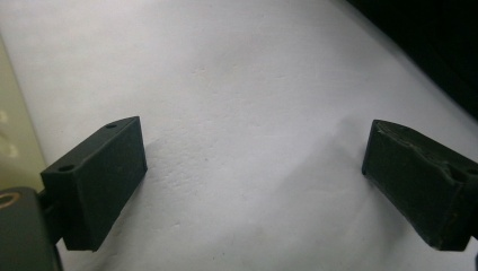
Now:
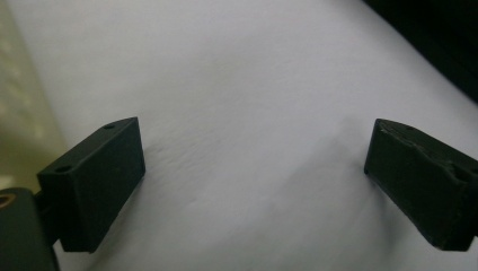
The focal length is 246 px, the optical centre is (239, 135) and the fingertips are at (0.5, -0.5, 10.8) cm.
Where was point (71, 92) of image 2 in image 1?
[55, 104]
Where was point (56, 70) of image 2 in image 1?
[40, 81]
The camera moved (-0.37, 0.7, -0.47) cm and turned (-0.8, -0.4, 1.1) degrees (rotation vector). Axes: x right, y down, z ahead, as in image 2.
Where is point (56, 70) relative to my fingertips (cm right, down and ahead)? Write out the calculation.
In image 1: (40, 81)
Lens distortion: small
Corrected for the turn = (40, 81) rotated by (0.8, 0.4, -1.1) degrees = (41, 82)
Shift in x = 41 − 56 = -15 px
Pixels from centre = 41 − 239 = -198 px
Depth = (focal length × move right − pixels from centre × move ahead) ÷ shift = (246 × (-0.37) − (-198) × (-0.47)) ÷ (-15) = (-91.02 − 93.06) ÷ (-15) = -184.08 ÷ (-15) = 12.3 cm
Right of the camera = (x − centre x) × depth ÷ focal length = (56 − 239) × 12.3 ÷ 246 = -9.2 cm
Down from the camera = (y − centre y) × depth ÷ focal length = (70 − 135) × 12.3 ÷ 246 = -3.2 cm
Offset = (right, down, depth) − fingertips = (-9.2, -3.2, 12.3) − (0.5, -0.5, 10.8) = (-9.7, -2.7, 1.5) cm
Would closing now pinch that exact spot? no
